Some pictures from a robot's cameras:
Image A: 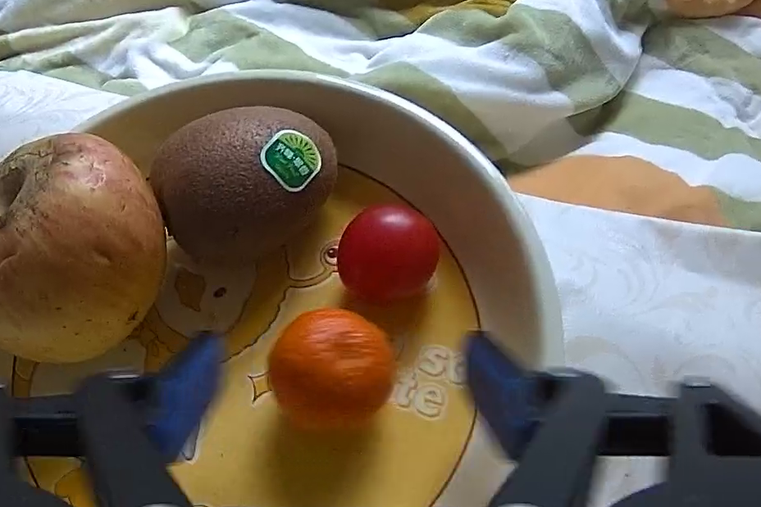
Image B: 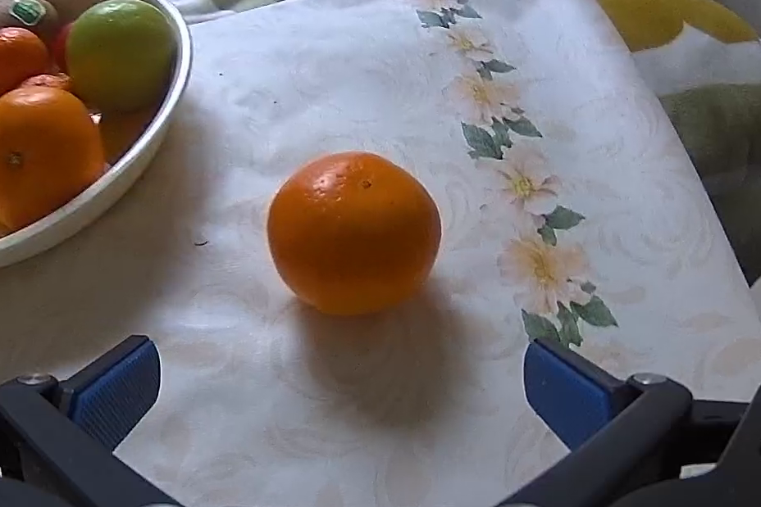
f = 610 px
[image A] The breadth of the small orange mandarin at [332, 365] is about 3.4 centimetres.
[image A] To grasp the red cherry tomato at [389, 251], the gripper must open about 3.1 centimetres.
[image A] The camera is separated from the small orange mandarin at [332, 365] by 15.6 centimetres.
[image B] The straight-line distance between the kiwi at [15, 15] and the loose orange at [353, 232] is 22.0 centimetres.
